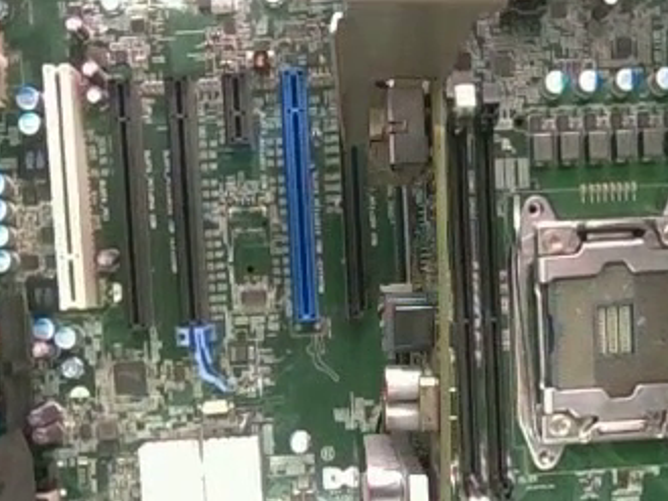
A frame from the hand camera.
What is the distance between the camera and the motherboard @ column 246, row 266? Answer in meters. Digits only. 0.298
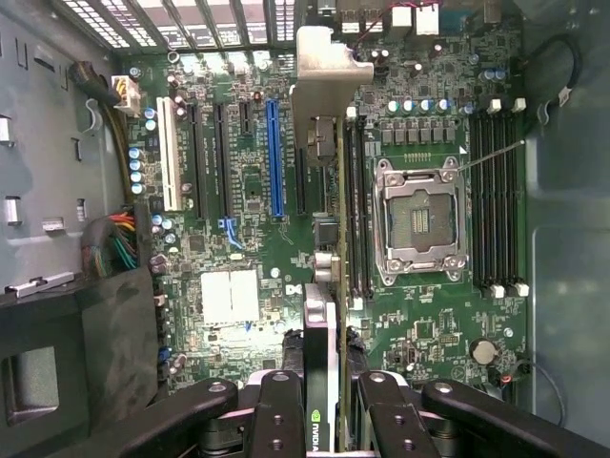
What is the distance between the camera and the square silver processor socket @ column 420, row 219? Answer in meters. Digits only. 0.306
